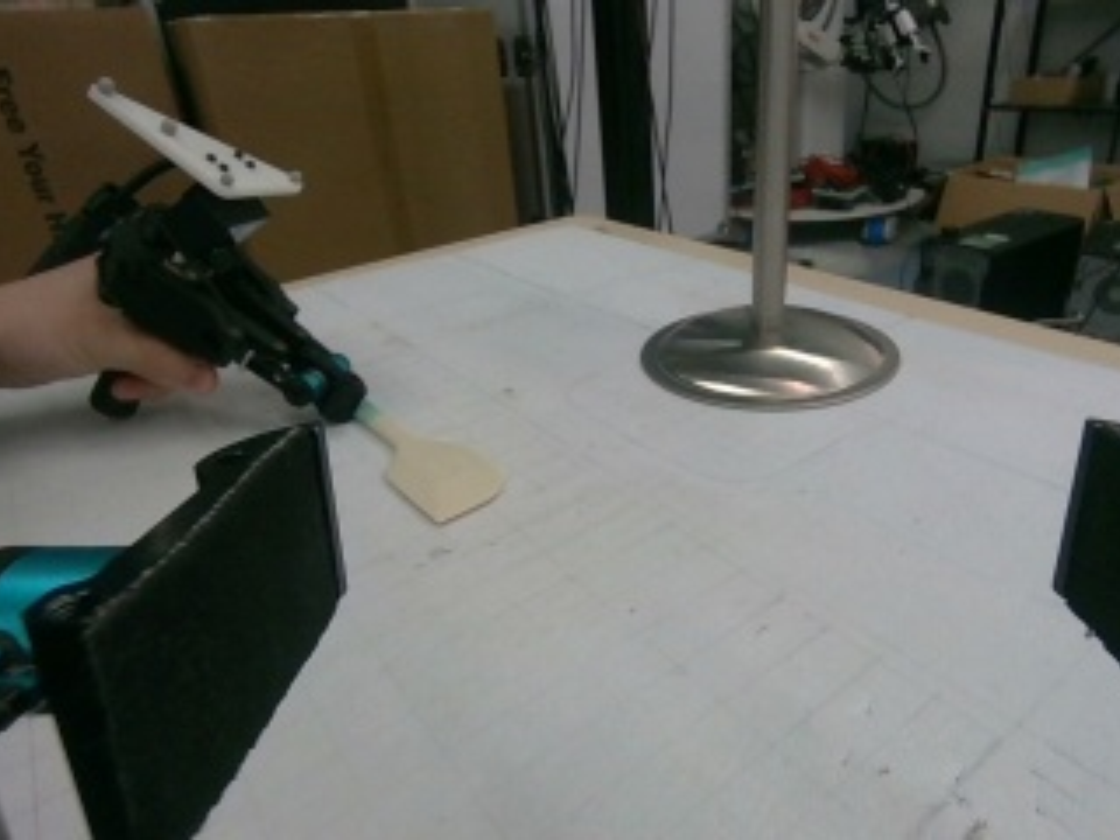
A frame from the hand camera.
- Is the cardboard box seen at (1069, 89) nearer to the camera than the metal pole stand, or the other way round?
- The metal pole stand.
